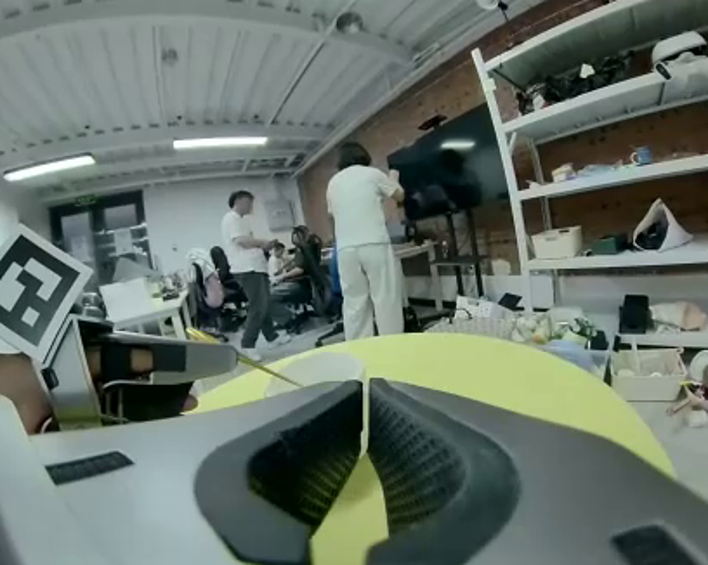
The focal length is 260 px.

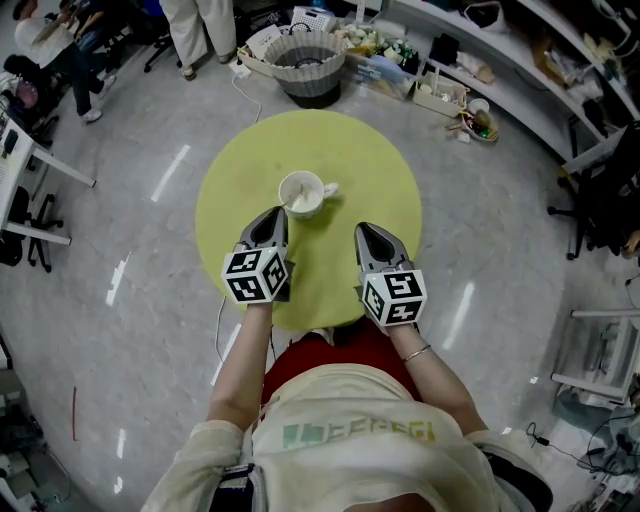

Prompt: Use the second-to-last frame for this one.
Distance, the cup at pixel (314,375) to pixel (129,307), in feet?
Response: 7.2

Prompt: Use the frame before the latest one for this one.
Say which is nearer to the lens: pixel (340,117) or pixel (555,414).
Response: pixel (555,414)

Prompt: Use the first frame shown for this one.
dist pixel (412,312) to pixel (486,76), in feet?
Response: 6.5

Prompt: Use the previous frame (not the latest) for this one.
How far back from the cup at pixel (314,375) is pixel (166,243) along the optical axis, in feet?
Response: 13.8

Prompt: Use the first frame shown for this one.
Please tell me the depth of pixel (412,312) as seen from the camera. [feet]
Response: 7.8

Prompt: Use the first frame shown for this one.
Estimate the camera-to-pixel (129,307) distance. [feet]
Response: 5.5

